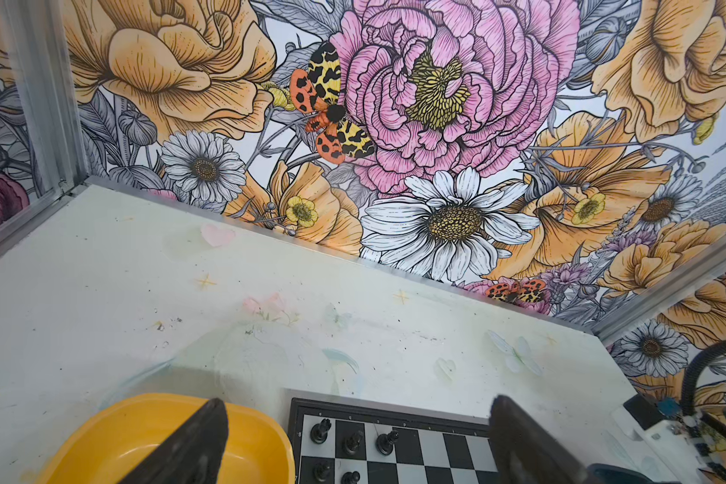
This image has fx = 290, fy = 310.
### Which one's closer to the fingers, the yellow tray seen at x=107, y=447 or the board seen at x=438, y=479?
The yellow tray

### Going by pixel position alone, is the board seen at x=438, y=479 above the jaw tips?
No

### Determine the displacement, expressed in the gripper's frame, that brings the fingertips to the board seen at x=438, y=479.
Right: 9.0 cm; down: 27.4 cm; forward: 12.1 cm

